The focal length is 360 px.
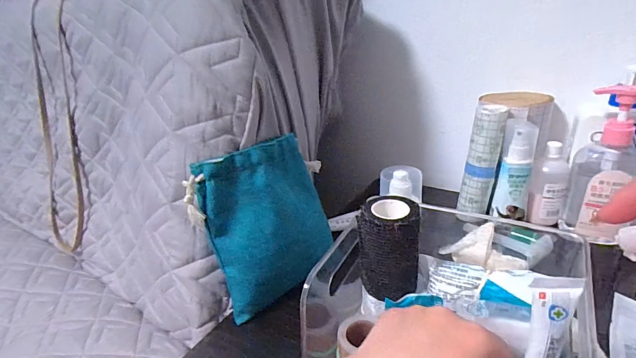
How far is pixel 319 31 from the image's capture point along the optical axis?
0.465 metres

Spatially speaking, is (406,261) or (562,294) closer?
(562,294)

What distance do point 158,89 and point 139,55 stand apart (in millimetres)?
70

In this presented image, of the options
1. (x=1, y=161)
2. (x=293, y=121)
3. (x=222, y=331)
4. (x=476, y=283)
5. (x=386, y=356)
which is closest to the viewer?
(x=386, y=356)

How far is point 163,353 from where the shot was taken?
0.418 m

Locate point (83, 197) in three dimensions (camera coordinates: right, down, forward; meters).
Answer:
(-0.407, 0.032, 0.627)

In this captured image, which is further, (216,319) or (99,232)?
(99,232)

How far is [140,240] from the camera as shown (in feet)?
1.492

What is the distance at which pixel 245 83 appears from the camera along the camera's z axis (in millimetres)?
355

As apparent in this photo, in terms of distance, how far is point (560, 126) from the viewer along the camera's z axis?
1.538 ft

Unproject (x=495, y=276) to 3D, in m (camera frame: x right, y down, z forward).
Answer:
(0.129, 0.071, 0.262)

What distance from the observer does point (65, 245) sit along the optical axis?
0.710 m

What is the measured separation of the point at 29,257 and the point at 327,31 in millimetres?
687

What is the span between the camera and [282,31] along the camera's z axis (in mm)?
403

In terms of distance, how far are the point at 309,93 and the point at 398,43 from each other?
21.1cm

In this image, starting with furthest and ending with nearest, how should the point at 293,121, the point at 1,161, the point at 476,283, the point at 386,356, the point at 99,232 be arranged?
the point at 1,161 → the point at 99,232 → the point at 293,121 → the point at 476,283 → the point at 386,356

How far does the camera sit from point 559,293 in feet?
0.699

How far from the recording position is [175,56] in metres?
0.362

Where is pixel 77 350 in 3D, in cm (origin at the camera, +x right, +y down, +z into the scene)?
(-29.8, 21.2, 44.7)

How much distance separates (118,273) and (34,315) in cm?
12.4

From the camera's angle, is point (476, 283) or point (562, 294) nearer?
point (562, 294)

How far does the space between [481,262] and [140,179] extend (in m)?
0.396

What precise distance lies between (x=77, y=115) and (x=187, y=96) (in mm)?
357
